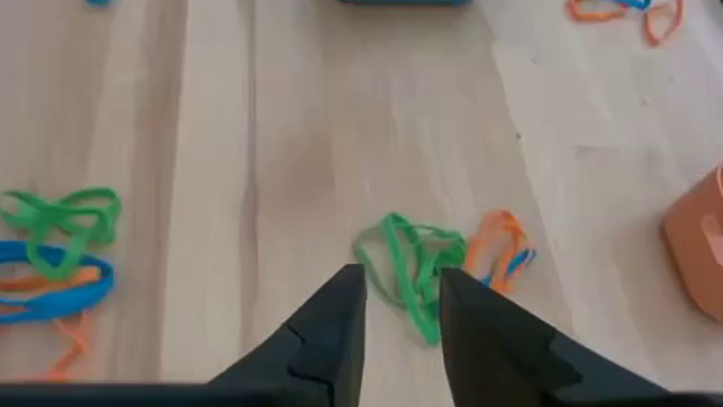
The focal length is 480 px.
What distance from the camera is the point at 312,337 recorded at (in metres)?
0.069

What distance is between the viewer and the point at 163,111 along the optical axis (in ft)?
0.960

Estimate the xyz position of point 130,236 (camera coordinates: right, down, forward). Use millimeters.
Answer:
(-122, 17, 254)

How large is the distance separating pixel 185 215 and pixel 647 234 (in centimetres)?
30.7

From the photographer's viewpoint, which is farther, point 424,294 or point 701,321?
point 701,321

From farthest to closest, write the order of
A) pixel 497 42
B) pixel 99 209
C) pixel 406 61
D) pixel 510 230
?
pixel 497 42
pixel 406 61
pixel 510 230
pixel 99 209

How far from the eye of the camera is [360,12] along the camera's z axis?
1.224 feet

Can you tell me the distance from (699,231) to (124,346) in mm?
342

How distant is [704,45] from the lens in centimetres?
46.5

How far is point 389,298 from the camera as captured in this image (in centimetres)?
27.1

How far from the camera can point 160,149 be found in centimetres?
28.1

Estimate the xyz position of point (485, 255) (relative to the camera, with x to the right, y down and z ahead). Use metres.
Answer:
(0.076, 0.032, 0.299)

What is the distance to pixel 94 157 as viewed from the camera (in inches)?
10.59

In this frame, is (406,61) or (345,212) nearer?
(345,212)

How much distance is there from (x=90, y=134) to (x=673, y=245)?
1.246 feet

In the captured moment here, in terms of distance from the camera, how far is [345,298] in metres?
0.084

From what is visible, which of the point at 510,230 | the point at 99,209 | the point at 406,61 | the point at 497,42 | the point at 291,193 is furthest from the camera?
the point at 497,42

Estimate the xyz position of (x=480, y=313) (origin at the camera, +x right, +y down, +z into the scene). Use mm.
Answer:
(20, 18, 80)

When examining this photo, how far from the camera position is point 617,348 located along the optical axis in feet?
0.960

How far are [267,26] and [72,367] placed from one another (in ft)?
0.808

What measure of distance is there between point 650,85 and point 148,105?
0.402m

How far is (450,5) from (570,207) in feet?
0.641

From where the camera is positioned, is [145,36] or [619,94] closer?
[145,36]
